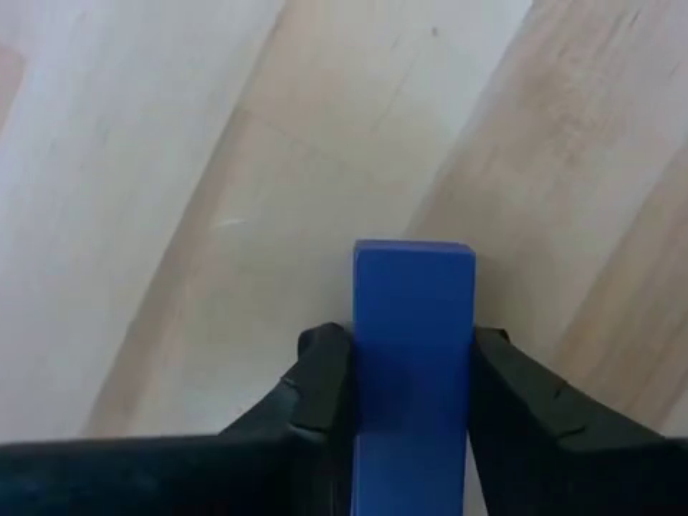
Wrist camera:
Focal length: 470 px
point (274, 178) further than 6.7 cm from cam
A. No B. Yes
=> B. Yes
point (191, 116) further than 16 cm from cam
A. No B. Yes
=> A. No
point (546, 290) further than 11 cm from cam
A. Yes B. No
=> B. No
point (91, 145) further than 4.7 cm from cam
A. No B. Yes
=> B. Yes
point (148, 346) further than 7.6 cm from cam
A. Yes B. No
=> A. Yes
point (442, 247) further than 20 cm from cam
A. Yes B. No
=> B. No
